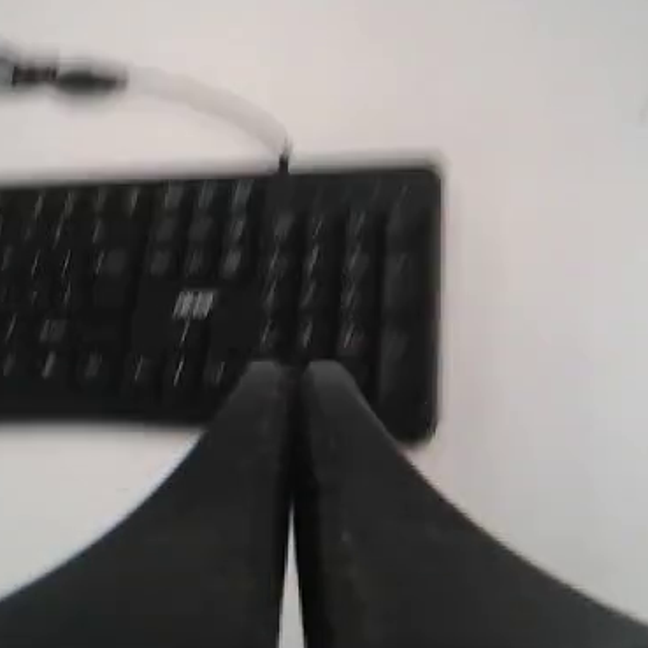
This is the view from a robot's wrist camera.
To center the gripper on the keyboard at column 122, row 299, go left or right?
Left.
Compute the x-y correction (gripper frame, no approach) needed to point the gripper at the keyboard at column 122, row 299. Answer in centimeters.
7.8 centimeters left, 10.7 centimeters down.
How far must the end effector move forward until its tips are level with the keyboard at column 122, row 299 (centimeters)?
28.4 centimeters.
